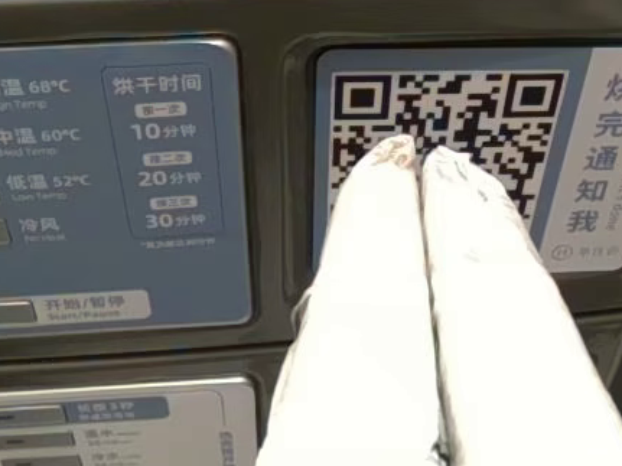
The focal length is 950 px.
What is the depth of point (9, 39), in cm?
21.9
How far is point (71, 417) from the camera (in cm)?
32.5
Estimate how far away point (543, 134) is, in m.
0.26
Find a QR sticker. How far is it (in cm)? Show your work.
Position in the image: (481, 111)
Endpoints: (330, 135), (550, 146)
Apparent size = √((550 - 330)² + (146 - 135)²) = 220 px
Physical size ≈ 6.2 cm
Distance from the camera = focal length × physical size / apparent size = 950 × 6.2 / 220 = 26.8 cm
